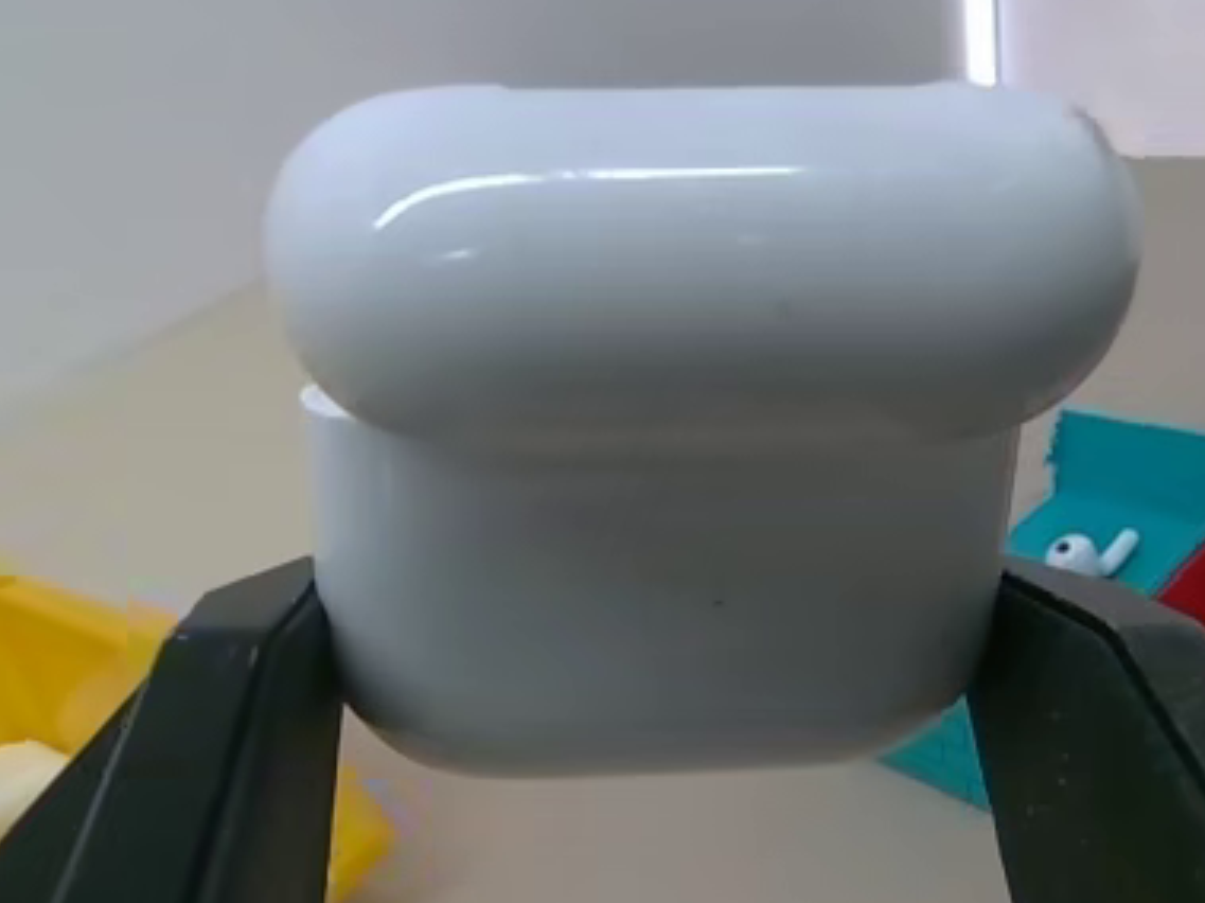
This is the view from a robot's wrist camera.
Input: What is the distance between the camera and the white case? (in millimetres) Answer in JSON.
Output: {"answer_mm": 74}
Input: gripper aperture needed for the white case? (in millimetres) Answer in JSON.
Output: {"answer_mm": 45}
